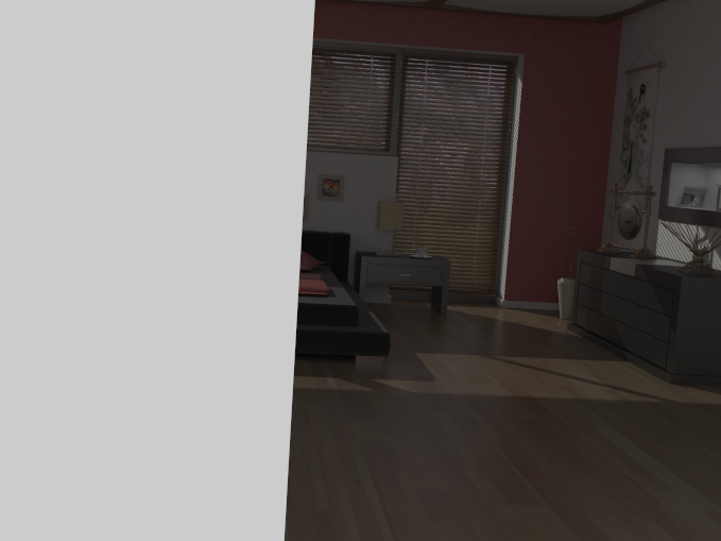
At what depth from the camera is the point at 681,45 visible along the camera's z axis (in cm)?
672

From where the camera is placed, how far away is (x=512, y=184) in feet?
26.0

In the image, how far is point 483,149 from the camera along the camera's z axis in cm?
805

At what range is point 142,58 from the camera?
126cm

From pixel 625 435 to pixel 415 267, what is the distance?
331cm

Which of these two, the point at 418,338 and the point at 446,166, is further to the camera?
the point at 446,166

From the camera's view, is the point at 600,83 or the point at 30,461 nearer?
the point at 30,461

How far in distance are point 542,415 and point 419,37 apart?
4129 mm

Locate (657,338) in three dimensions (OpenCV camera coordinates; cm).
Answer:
(175, 40, 557)

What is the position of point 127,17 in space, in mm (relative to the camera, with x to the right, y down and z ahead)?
(-309, -335, 1247)

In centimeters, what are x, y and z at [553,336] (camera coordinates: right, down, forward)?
(137, 47, 668)

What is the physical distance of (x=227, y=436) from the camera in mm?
1327

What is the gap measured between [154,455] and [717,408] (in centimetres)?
408

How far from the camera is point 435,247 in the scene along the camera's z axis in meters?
8.05

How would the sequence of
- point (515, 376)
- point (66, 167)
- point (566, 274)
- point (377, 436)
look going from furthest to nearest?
point (566, 274)
point (515, 376)
point (377, 436)
point (66, 167)

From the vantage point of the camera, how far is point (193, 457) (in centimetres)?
133

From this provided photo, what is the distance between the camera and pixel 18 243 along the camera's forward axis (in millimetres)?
1266

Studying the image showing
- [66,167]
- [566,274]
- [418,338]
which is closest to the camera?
[66,167]

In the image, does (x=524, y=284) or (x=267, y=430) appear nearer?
(x=267, y=430)

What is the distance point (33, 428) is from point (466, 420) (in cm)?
311

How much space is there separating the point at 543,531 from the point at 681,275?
2.78m

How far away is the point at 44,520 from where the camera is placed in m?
1.31

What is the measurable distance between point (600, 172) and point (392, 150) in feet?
5.76
